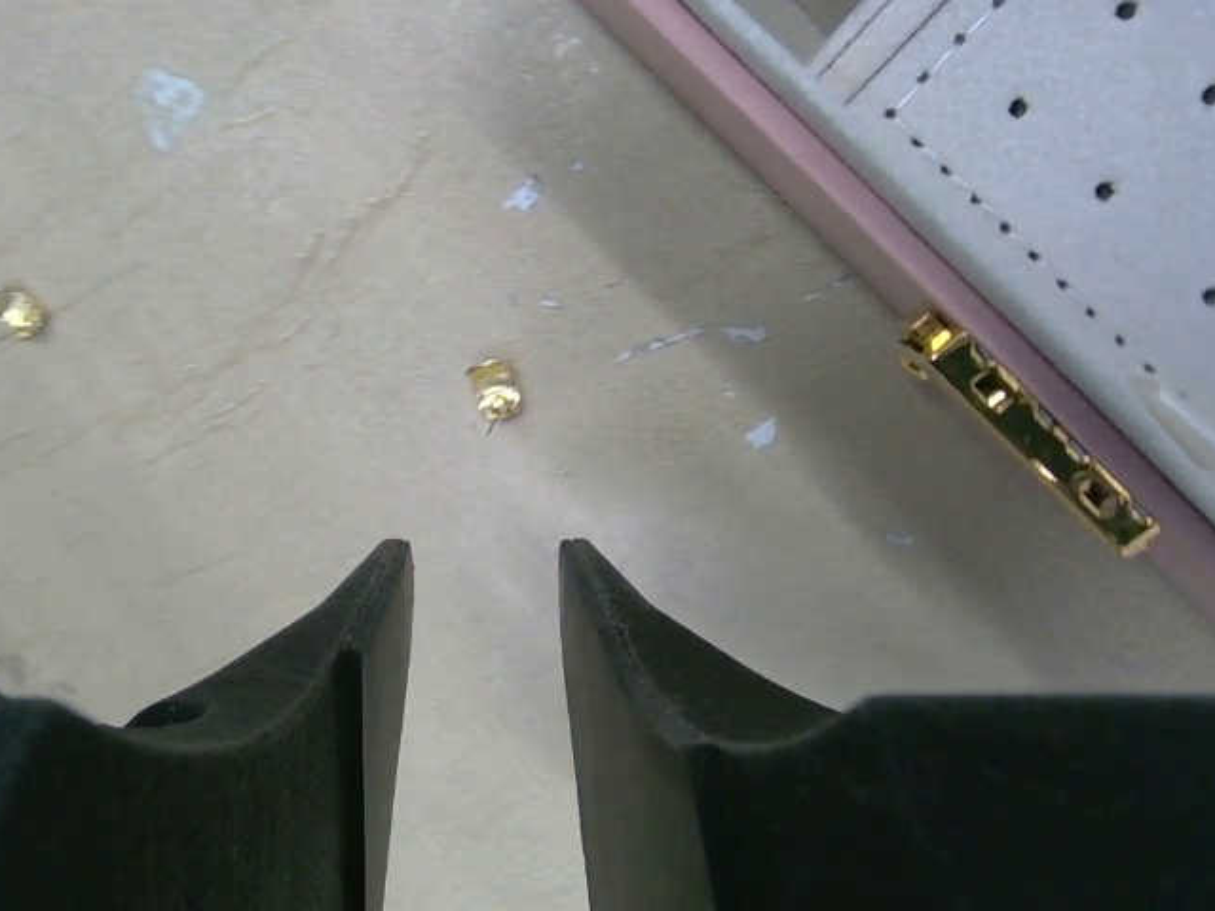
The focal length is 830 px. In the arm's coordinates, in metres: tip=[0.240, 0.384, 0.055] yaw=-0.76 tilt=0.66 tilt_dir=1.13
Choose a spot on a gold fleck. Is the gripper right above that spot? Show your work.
Gold fleck: at (10, 304)
Where the gripper would land: (531, 481)
Gap right in the picture ≈ -0.138 m
Gap up in the picture ≈ 0.039 m
Picture right, in the arm's axes = (cos(yaw), sin(yaw)) = (cos(-0.76), sin(-0.76)) = (0.725, -0.689)
Picture up, in the arm's axes = (-sin(yaw), cos(yaw)) = (0.689, 0.725)
Move = gap right × picture right + gap up × picture up = -0.138 × (0.725, -0.689) + 0.039 × (0.689, 0.725) = (-0.073, 0.123) m
New position = tip + move = (0.240, 0.384) + (-0.073, 0.123) = (0.167, 0.507) m
Length of the move = √((-0.073)² + 0.123²) = 0.143 m
Lined up (within 0.02 m)? 0.143 ≥ 0.02, so no
